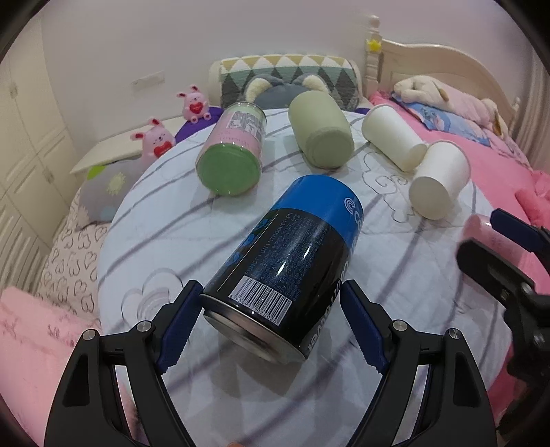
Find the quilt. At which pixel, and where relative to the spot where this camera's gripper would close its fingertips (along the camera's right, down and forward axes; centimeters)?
(172, 241), offset (-9.0, -2.1, 5.0)

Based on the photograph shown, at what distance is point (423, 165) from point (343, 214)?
5.81 inches

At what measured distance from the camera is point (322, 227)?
10.7cm

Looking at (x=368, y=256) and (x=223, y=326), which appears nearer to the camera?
(x=223, y=326)

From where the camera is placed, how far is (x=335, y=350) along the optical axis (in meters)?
0.117

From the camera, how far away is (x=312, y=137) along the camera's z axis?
21.5 centimetres

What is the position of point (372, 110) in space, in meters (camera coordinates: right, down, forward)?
(0.142, -0.162, 0.241)

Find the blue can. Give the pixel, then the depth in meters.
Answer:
(292, 261), 0.094 meters

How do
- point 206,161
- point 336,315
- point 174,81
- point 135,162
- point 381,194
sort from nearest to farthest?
point 336,315, point 206,161, point 381,194, point 135,162, point 174,81

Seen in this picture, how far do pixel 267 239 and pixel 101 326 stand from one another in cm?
17.5

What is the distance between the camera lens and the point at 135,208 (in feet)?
0.700

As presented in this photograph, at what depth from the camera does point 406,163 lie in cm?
22.4

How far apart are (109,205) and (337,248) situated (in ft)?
3.325

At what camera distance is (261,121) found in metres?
0.242

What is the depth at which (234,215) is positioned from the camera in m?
0.200

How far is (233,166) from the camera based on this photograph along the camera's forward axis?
190 millimetres

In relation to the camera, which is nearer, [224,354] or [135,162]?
[224,354]

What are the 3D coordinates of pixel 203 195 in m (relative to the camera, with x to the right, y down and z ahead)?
(-0.072, -0.032, 0.220)

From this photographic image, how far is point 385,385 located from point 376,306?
0.045 m
